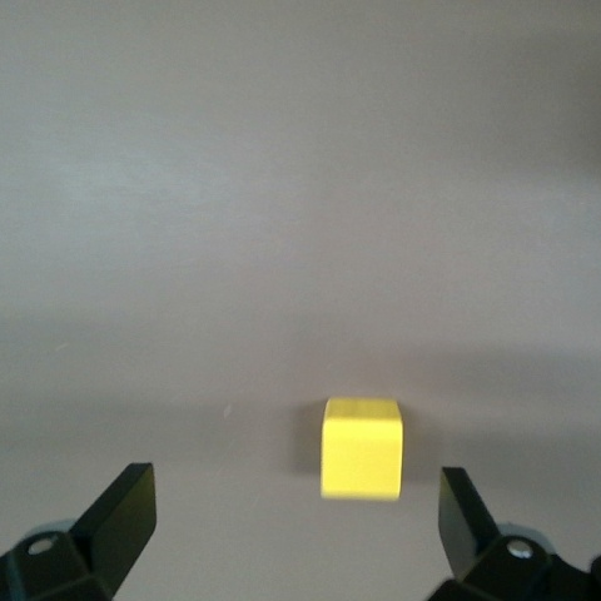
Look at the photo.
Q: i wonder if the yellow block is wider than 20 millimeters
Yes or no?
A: Yes.
